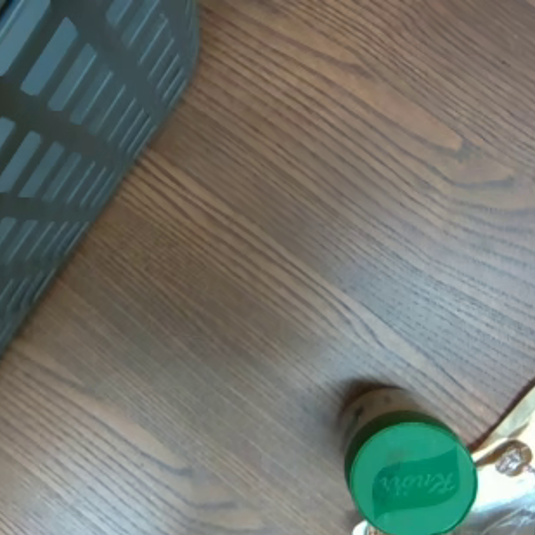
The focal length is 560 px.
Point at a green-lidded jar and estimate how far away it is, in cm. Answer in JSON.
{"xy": [407, 459], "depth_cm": 30.0}
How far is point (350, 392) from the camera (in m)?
0.384
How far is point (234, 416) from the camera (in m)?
0.396
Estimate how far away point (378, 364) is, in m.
0.379
